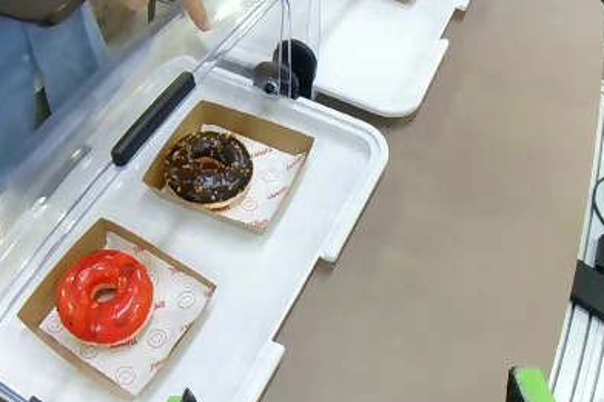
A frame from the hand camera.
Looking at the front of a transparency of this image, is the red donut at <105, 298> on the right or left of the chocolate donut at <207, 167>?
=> left
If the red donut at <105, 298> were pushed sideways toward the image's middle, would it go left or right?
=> right
